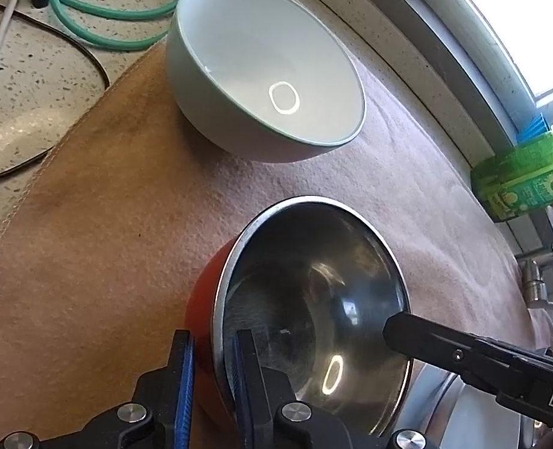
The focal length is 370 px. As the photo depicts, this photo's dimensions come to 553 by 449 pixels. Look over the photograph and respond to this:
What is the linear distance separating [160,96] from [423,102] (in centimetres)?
44.1

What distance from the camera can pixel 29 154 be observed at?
0.16 metres

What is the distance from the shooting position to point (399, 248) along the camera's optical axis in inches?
10.67

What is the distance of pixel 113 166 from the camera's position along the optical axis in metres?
0.16

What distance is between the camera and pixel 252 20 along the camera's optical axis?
0.19m

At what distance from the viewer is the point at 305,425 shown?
72 millimetres

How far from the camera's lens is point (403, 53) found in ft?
1.48

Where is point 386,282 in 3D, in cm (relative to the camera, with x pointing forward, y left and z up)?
(17.5, -5.4, -2.8)

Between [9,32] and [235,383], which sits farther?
[9,32]

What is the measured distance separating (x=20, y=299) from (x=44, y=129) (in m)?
0.10

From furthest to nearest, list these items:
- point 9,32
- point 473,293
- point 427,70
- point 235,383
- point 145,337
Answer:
point 427,70 → point 473,293 → point 9,32 → point 145,337 → point 235,383

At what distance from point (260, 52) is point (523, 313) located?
515 millimetres

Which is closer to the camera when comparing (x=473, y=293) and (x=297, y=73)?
(x=297, y=73)

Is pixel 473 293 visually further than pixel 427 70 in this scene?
No

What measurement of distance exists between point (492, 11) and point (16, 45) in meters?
0.66

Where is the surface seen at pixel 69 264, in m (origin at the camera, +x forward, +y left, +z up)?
(0.133, 0.083, -0.016)

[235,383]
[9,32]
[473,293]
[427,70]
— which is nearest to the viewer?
[235,383]

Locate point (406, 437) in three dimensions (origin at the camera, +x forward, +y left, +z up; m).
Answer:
(0.068, -0.030, -0.045)

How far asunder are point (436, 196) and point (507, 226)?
0.40 metres

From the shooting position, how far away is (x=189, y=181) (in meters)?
0.18

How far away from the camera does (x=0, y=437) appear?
3.70 inches

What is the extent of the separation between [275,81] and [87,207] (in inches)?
4.99

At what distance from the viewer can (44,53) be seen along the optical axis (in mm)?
183
